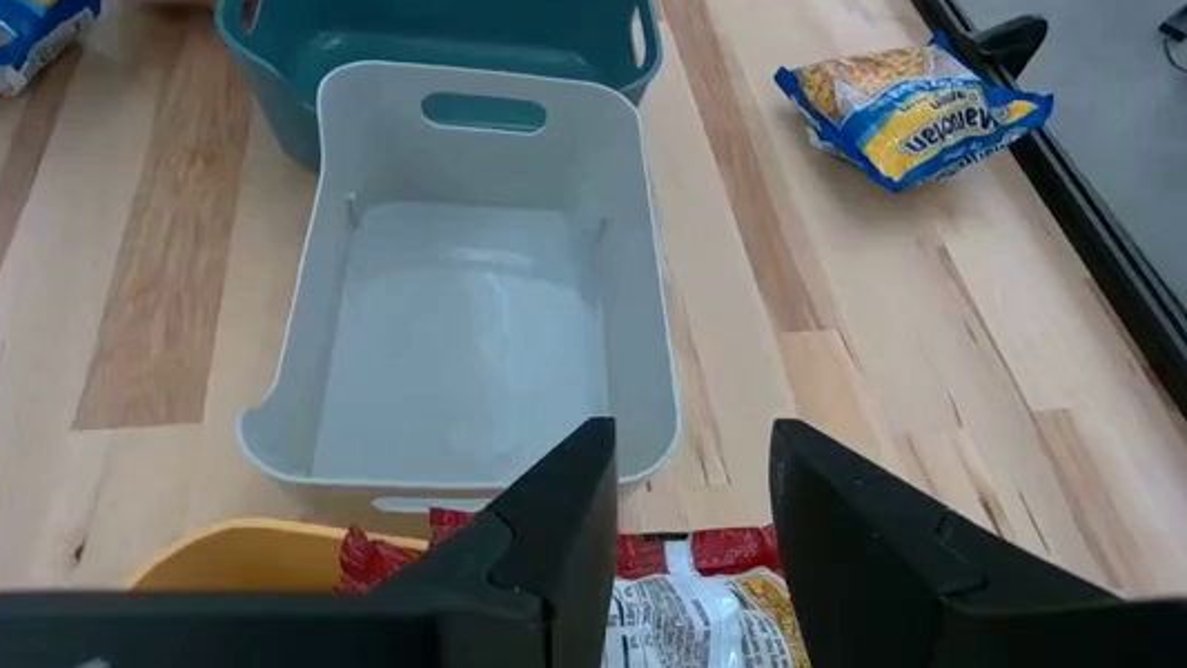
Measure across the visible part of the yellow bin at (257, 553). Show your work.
Real size ≈ 4.6 cm
Edges: (159, 555), (337, 555)
Size in pixels = 337 - 159 = 178 px
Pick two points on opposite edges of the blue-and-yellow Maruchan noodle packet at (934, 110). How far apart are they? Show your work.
Real size ≈ 14.5 cm
Edges: (812, 135), (1026, 92)
Size in pixels = √((1026 - 812)² + (135 - 92)²) = 218 px
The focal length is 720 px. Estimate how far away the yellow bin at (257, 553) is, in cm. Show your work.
Distance from the camera = focal length × real size / size in pixels = 720 × 4.6 / 178 = 18.6 cm
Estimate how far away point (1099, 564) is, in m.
0.332
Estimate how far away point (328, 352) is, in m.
0.313
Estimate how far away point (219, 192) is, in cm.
35.8
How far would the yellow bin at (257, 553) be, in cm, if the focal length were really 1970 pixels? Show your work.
Distance from the camera = focal length × real size / size in pixels = 1970 × 4.6 / 178 = 50.9 cm
